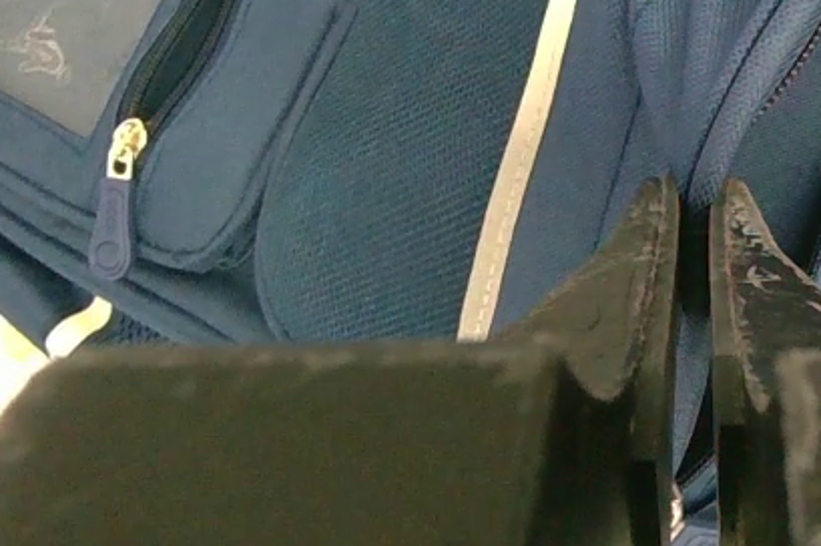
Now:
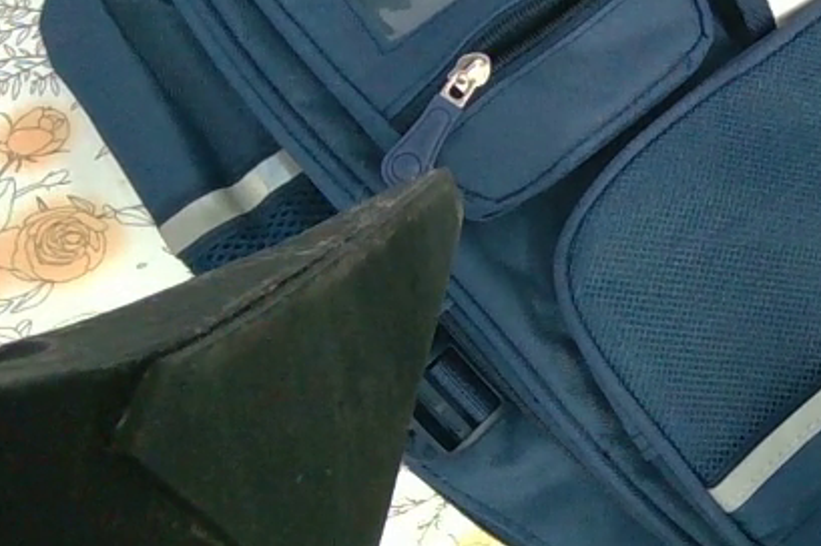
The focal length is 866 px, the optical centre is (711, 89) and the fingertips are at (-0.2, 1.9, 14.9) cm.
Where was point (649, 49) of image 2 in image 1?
[298, 20]
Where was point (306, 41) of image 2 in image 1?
[9, 174]
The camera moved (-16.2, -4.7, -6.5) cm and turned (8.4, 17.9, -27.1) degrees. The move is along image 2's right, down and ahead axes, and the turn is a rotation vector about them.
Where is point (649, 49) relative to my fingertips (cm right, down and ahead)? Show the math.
Same point in image 1: (298, 20)
Lens distortion: small
Corrected for the turn = (298, 20) rotated by (-8.4, -17.9, 27.1) degrees = (-13, -147)
Shift in x = -13 - 649 = -662 px
Pixels from centre = -13 - 711 = -724 px
Depth = (focal length * move right - pixels from centre * move ahead) / shift = (866 * (-16.2) - (-724) * (-6.5)) / (-662) = (-14029.2 - 4706) / (-662) = -18735.2 / (-662) = 28.3 cm
Right of the camera = (x - centre x) * depth / focal length = (649 - 711) * 28.3 / 866 = -2.0 cm
Down from the camera = (y - centre y) * depth / focal length = (49 - 89) * 28.3 / 866 = -1.3 cm
From the fingertips = (right, down, depth) - fingertips = (-2.0, -1.3, 28.3) - (-0.2, 1.9, 14.9) = (-1.8, -3.2, 13.4) cm
Between the fingers? no
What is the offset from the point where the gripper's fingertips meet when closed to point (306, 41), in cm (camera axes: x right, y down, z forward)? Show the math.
Same point in image 1: (9, 174)
Lens distortion: small
Corrected for the turn = (9, 174) rotated by (-8.4, -17.9, 27.1) degrees = (-575, -188)
Shift in x = -575 - 306 = -881 px
Pixels from centre = -575 - 711 = -1286 px
Depth = (focal length * move right - pixels from centre * move ahead) / shift = (866 * (-16.2) - (-1286) * (-6.5)) / (-881) = (-14029.2 - 8359) / (-881) = -22388.2 / (-881) = 25.4 cm
Right of the camera = (x - centre x) * depth / focal length = (306 - 711) * 25.4 / 866 = -11.9 cm
Down from the camera = (y - centre y) * depth / focal length = (41 - 89) * 25.4 / 866 = -1.4 cm
From the fingertips = (right, down, depth) - fingertips = (-11.9, -1.4, 25.4) - (-0.2, 1.9, 14.9) = (-11.7, -3.3, 10.5) cm
Between the fingers? no
